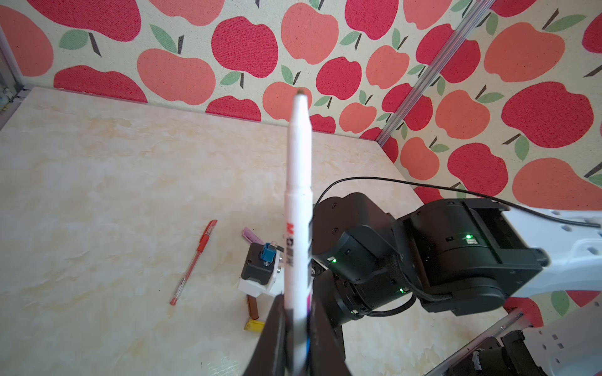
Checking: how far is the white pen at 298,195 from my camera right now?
Around 2.8 in
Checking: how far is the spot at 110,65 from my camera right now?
Around 20.4 in
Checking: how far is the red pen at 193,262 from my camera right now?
Around 14.3 in
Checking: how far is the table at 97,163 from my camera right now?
Around 16.3 in
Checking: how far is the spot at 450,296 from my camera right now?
Around 6.6 in
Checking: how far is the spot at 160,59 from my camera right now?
Around 21.5 in
